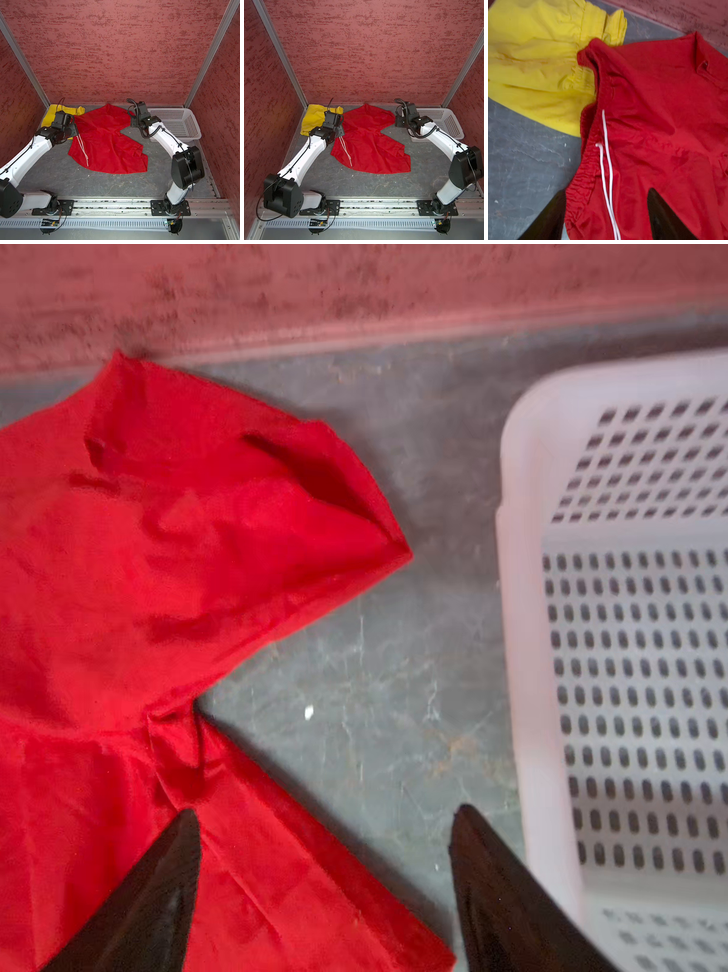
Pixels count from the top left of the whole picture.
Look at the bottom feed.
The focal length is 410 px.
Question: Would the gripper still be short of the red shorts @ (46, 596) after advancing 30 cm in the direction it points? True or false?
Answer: false

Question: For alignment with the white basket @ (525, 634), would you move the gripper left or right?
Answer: My answer: right.

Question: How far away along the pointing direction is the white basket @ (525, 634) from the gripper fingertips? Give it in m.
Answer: Around 0.078 m forward.

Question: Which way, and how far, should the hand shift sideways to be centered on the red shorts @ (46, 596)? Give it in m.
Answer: About 0.195 m to the left.

